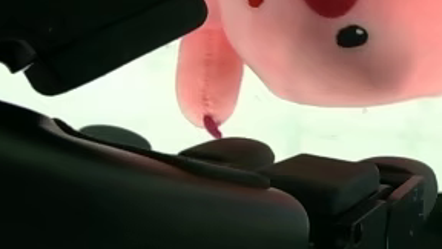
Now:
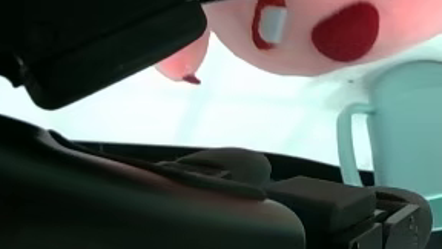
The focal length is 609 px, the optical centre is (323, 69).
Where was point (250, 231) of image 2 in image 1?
on the gripper
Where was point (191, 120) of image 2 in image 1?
out of view
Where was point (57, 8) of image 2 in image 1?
on the gripper
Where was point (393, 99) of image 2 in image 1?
out of view
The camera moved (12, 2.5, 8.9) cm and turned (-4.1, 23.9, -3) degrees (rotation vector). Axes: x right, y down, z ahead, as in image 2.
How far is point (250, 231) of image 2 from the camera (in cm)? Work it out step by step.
In image 1: it moves with the camera, so can't triangulate
Depth by eye ≈ 7.8 cm
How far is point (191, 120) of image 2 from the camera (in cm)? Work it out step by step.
In image 1: out of view, so can't triangulate
Depth by eye ≈ 46.8 cm
